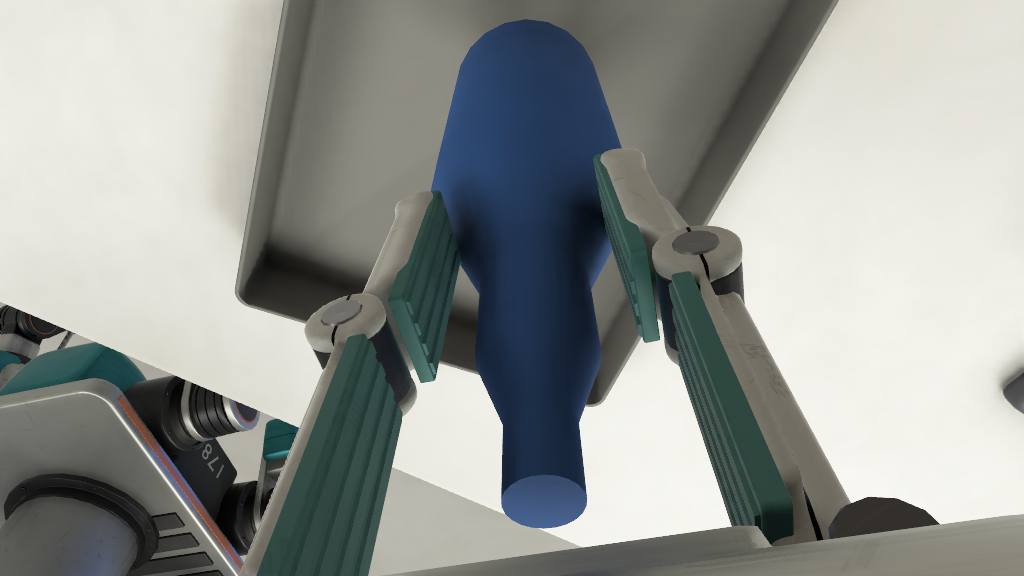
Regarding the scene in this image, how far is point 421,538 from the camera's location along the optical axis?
68.47 inches

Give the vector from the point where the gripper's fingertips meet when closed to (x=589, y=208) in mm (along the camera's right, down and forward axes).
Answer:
(18, -9, 10)

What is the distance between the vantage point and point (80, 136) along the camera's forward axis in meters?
0.383

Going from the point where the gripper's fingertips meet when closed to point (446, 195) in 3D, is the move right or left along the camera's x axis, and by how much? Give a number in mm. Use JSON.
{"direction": "left", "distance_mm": 24}

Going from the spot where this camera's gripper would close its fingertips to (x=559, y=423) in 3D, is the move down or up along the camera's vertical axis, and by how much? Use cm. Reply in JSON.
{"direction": "down", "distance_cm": 4.0}

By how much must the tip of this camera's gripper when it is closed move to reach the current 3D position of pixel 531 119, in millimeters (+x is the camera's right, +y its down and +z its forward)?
(2, -38, 21)

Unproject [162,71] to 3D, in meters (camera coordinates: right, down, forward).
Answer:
(-0.198, -0.122, 0.362)

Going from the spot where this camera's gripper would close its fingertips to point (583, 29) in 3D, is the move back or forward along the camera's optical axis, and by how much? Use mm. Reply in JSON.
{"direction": "forward", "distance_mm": 174}

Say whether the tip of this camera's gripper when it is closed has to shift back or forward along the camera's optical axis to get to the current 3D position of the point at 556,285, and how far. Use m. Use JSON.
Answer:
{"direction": "back", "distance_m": 0.020}

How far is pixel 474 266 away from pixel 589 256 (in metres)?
0.032

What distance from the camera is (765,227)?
16.08 inches

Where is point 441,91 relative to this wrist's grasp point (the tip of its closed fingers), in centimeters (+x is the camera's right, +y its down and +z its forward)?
(-4.4, -9.8, 19.2)

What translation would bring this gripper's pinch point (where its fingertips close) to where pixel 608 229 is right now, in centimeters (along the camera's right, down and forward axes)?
(2.3, -0.3, 0.2)

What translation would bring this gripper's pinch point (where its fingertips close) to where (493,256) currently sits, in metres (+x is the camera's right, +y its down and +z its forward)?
(-0.008, 0.005, -0.002)

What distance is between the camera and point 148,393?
2.825 feet

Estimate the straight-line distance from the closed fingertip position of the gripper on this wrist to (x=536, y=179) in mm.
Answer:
19

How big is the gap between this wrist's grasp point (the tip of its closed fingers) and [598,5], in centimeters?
22.0

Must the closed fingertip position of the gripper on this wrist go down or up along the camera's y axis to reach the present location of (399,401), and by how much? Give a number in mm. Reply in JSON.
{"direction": "down", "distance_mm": 38}

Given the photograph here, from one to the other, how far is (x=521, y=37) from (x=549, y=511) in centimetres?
20.3

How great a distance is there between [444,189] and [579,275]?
62 mm
